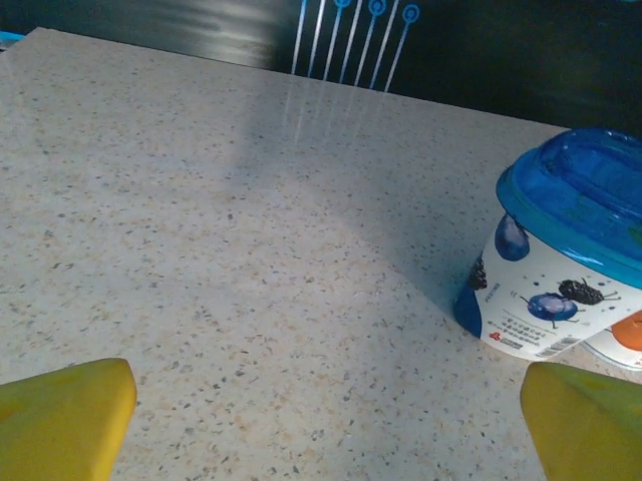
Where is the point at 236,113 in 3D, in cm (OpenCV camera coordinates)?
(-7.8, -11.6, 35.7)

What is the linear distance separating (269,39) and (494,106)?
11.28 inches

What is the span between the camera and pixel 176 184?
27.2 cm

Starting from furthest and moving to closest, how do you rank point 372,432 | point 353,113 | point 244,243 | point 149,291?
point 353,113, point 244,243, point 149,291, point 372,432

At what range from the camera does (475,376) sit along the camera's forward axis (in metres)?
0.214

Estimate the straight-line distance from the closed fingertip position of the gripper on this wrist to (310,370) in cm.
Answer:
10.8

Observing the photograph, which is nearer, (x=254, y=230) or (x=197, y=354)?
(x=197, y=354)

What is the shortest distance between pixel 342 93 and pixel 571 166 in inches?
11.66

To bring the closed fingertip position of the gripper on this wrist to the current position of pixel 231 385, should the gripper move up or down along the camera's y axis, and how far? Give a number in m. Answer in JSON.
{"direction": "down", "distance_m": 0.034}

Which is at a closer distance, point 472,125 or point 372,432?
point 372,432

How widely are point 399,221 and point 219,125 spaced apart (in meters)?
0.175

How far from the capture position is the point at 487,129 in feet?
1.470

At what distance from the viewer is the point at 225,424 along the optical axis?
0.170m

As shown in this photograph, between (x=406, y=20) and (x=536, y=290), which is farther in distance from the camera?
(x=406, y=20)

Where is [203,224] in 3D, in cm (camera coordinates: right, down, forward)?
(-7.6, -1.0, 25.0)

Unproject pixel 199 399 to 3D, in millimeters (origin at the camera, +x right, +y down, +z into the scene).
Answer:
(-55, 72, 175)

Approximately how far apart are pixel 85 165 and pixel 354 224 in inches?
7.52

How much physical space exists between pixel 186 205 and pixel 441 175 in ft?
0.736

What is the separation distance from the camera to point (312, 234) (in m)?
0.265

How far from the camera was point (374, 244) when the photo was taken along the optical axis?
0.272 metres

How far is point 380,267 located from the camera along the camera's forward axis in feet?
0.844

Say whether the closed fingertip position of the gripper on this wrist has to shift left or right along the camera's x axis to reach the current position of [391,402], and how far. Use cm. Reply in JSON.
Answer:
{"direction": "right", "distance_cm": 3.4}

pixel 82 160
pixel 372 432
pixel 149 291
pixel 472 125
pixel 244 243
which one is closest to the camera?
pixel 372 432

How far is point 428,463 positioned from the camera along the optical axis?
0.580ft

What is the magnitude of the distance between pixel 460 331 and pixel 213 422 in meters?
0.148

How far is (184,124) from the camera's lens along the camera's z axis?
32.6 cm

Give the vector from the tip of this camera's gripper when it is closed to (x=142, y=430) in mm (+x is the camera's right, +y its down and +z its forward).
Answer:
(-76, 45, 68)
